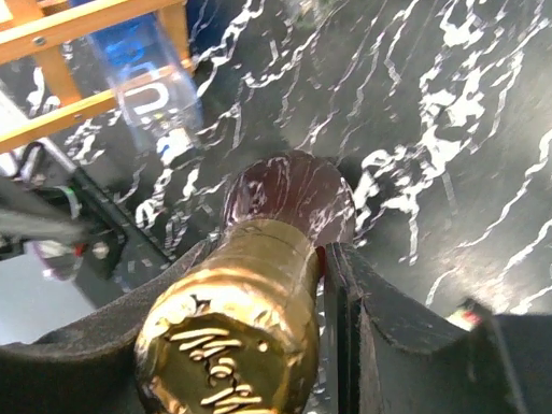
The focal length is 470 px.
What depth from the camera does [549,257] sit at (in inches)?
11.86

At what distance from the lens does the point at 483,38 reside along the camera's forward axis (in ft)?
1.03

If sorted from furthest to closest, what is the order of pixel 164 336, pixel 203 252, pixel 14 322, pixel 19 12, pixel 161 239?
pixel 14 322, pixel 161 239, pixel 19 12, pixel 203 252, pixel 164 336

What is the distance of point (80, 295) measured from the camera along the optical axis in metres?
0.60

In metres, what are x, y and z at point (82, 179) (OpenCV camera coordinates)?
(-0.236, -0.034, 0.580)

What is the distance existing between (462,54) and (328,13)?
116mm

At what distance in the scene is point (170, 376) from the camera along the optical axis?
0.08m

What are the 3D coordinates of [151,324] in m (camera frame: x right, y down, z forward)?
(-0.021, 0.020, 0.080)

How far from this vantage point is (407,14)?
343 mm

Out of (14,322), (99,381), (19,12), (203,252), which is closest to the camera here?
(99,381)

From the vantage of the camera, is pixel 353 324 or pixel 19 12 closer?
pixel 353 324

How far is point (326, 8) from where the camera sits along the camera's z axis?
37.8cm

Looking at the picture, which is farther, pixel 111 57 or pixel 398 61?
pixel 111 57

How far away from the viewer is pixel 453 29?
1.066 ft

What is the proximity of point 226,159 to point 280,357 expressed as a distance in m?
0.38

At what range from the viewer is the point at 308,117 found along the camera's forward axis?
39.6 centimetres

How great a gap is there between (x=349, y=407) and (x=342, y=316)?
17 mm

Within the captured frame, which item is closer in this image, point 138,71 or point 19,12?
point 19,12

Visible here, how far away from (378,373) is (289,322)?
0.080 feet

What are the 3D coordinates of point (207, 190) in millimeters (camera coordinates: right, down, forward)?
(-67, -16, 465)

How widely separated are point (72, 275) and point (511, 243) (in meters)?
0.52

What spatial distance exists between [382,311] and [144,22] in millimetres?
365

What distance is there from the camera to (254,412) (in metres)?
0.08
